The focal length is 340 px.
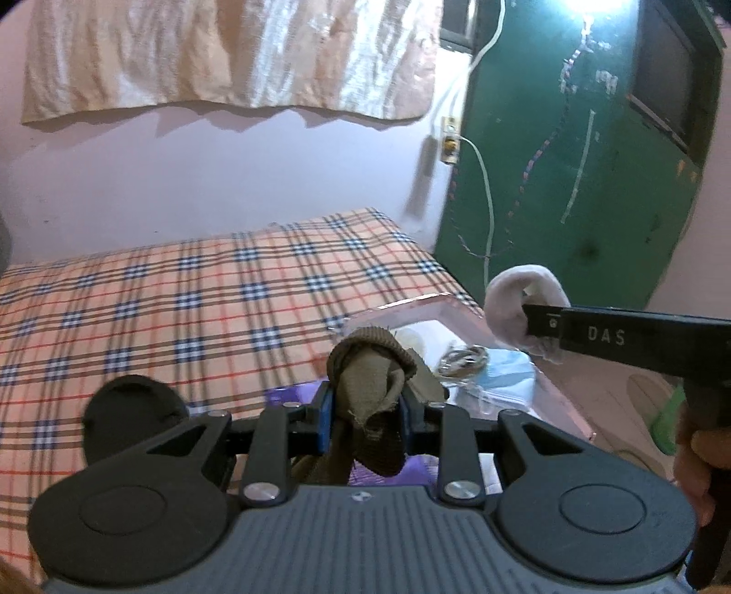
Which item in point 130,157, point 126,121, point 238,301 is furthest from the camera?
point 130,157

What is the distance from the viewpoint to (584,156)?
24.71 inches

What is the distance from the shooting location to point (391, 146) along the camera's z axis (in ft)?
3.405

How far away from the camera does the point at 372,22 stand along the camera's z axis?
0.731m

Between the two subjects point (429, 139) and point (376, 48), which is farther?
point (429, 139)

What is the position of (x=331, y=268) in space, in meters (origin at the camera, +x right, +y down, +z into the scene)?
(-0.055, -0.070, 0.549)

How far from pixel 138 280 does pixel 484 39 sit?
1.201m

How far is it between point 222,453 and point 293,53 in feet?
3.303

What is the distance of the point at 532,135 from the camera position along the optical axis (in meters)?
0.764

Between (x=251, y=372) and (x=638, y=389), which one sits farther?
(x=638, y=389)

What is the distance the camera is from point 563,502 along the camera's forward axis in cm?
5.0

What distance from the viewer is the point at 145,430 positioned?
0.163 metres

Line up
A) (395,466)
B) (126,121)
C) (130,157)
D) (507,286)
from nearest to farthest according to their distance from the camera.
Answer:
(395,466)
(507,286)
(126,121)
(130,157)

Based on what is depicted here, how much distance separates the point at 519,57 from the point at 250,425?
1.101m

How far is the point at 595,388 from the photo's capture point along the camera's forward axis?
99.6 centimetres

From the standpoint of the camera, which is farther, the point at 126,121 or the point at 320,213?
the point at 320,213

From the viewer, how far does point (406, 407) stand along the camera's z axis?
0.375ft

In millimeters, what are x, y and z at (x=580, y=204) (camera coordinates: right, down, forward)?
(523, -259, 677)

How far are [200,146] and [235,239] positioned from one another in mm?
481

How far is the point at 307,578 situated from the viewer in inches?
1.51

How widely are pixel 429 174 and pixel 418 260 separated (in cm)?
70.5

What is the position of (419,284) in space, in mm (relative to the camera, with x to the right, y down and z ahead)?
(88, -43, 538)

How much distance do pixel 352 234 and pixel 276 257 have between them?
170mm
